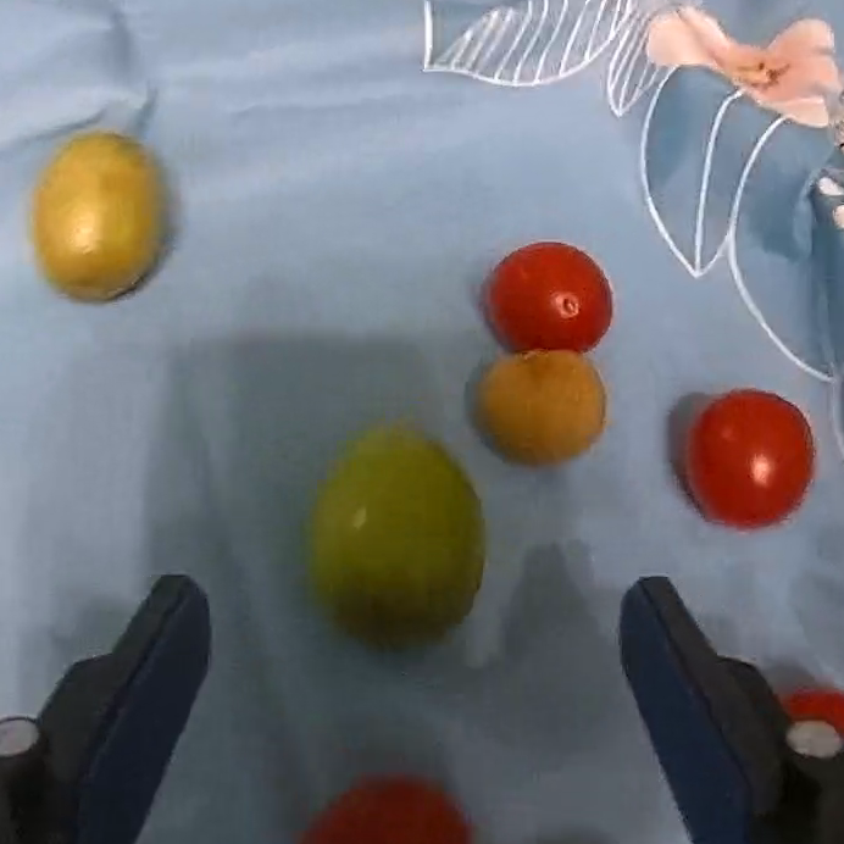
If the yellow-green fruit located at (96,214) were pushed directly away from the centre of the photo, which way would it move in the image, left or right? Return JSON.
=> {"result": "left"}
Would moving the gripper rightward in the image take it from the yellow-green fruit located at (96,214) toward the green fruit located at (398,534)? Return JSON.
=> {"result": "yes"}
